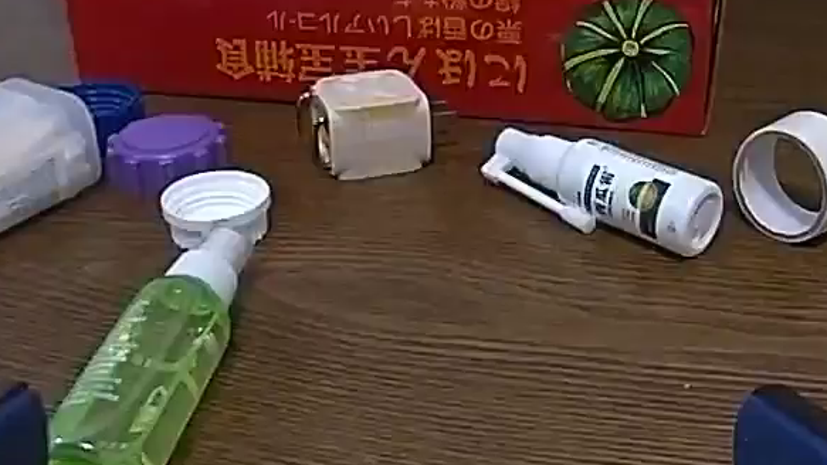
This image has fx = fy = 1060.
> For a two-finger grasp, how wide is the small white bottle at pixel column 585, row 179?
3.4 cm
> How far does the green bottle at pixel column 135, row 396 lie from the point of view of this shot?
27.2 cm
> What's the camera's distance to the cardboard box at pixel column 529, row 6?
46.7 cm
